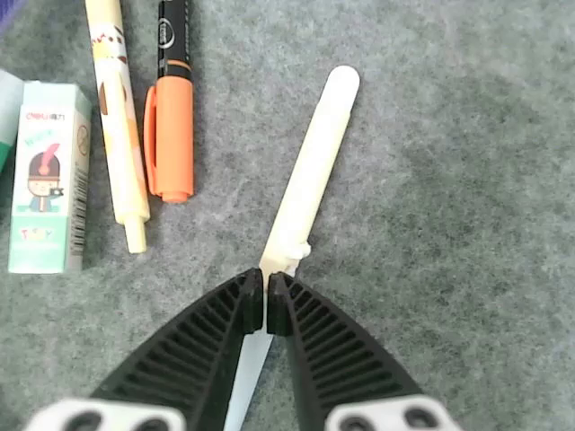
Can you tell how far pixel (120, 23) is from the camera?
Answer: Depth: 14.3 centimetres.
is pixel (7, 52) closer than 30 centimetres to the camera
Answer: Yes
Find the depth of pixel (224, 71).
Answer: 15.1 centimetres or so.
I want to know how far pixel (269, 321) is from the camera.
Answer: It's 12.0 centimetres away.
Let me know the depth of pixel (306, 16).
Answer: Somewhere near 15.6 centimetres.
